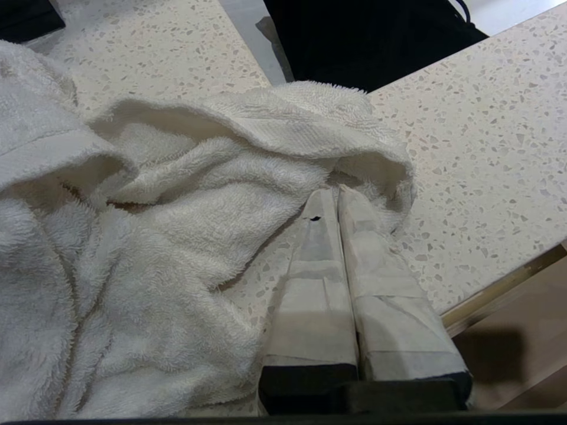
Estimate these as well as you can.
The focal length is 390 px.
1. Which one is more in the foreground, the surface at (234, 233) or the surface at (520, 83)?
The surface at (234, 233)
2. What's the depth of the surface at (104, 316) in this frame?
16.9 centimetres
3. Can you tell me whether the surface at (518, 192) or the surface at (385, 163) is closer to the camera?
The surface at (385, 163)
